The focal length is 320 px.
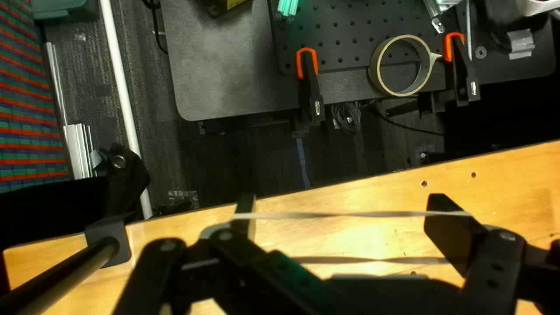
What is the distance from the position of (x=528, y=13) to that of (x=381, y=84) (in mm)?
247

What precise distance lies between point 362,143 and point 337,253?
89.6cm

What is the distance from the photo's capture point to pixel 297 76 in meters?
0.496

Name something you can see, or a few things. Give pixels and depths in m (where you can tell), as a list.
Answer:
- pale ring [403,67]
- pegboard [344,38]: 0.498 m

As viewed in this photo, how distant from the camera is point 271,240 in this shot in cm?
44.3

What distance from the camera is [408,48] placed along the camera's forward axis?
0.514 m

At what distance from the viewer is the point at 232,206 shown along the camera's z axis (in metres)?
0.443

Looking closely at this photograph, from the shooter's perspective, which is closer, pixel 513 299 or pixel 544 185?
pixel 513 299

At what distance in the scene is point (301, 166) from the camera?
4.153ft

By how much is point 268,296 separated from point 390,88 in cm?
49.1

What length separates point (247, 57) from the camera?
492mm

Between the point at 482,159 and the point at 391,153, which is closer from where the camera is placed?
the point at 482,159

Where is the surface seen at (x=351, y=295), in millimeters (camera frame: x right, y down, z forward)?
(18, 36, 84)

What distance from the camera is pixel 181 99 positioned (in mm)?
477

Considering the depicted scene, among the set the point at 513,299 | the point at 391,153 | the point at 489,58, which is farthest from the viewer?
the point at 391,153

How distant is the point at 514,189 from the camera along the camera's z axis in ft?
1.594

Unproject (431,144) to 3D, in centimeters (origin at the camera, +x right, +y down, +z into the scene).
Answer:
(61.2, -5.9, 131.9)

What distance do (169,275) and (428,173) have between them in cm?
44.9
